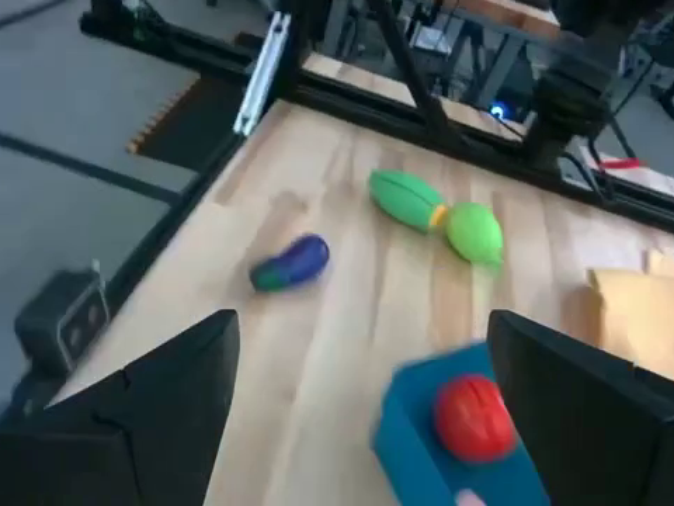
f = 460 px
Estimate the distance that separates pixel (273,54) and pixel (608,252). Answer in cm.
Straight-line distance, pixel (273,54) to pixel (608,252): 47 centimeters.
Pixel (489,406) is how far from the camera? Answer in cm.
From the lens, pixel (489,406) is about 28 centimeters away.
depth from camera for pixel (608,252)
Answer in cm.
The z-distance from the camera to pixel (608,252) is 55 centimeters.
Which lies at a shorter distance from the camera: pixel (402,205) or pixel (273,54)?
Comparing pixel (402,205) with pixel (273,54), the nearer to the camera is pixel (402,205).
depth of pixel (360,482)
Answer in cm.
The distance between the lens and pixel (360,482) is 29 centimeters.
What's the distance from my viewpoint to pixel (468,293)? Answer in cm.
The z-distance from the camera to pixel (468,293) is 44 centimeters.
